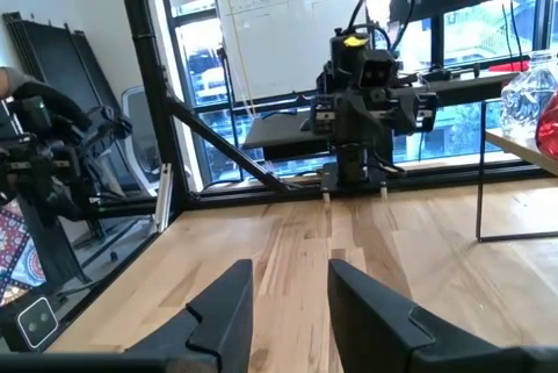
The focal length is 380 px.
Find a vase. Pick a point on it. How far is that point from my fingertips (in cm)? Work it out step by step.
Where the fingertips would meet: pixel (294, 273), depth ≈ 10.9 cm
Vase: pixel (527, 93), depth ≈ 36.9 cm
Ahead = object depth - fingertip depth = 36.9 - 10.9 = 26.0 cm
Right of the fingertips ≈ 25.6 cm
Down from the fingertips ≈ -13.3 cm
Distance = √(ahead² + right² + down²) = √(26.0² + 25.6² + (-13.3)²) = 38.8 cm
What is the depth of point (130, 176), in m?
2.445
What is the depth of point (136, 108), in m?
2.363
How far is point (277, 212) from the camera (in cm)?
71.9
